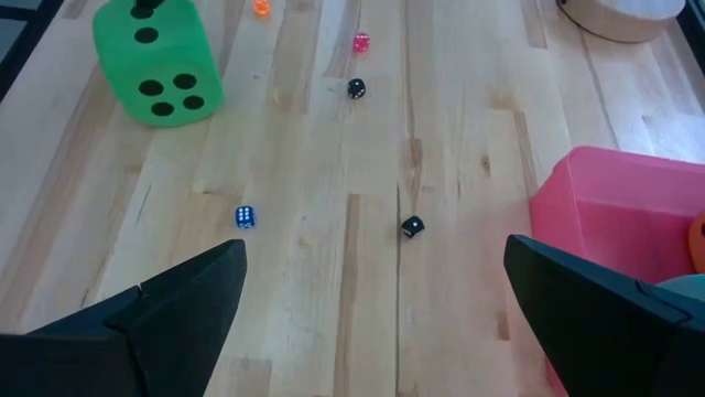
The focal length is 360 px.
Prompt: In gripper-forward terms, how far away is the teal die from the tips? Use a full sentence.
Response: Along the tool axis, the teal die sits beyond the tool tip by 0.182 m.

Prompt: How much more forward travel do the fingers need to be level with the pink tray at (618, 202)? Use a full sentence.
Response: In the gripper's forward direction, the gap from the tips to the pink tray measures 0.205 m.

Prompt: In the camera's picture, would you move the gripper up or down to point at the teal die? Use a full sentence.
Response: To point straight at the teal die, the robot's hand shifts in its camera picture up.

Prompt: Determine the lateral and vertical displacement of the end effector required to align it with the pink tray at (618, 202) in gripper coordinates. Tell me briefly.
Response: Move 0.232 m right and 0.062 m down.

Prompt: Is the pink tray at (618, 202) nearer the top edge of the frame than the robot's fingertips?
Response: Yes.

